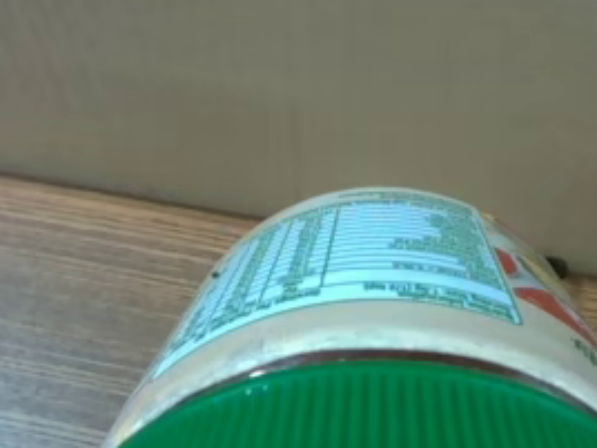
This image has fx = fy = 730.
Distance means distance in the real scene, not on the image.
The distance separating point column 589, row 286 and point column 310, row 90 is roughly 14.4 centimeters.
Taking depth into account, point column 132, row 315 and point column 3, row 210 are 7.9 centimeters apart.
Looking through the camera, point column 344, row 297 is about 8.5 centimeters away.
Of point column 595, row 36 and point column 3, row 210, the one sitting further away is point column 3, row 210.
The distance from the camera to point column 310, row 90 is 24.8 centimeters.
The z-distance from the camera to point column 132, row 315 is 29.5 centimeters.
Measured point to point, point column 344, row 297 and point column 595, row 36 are 15.2 centimeters apart.
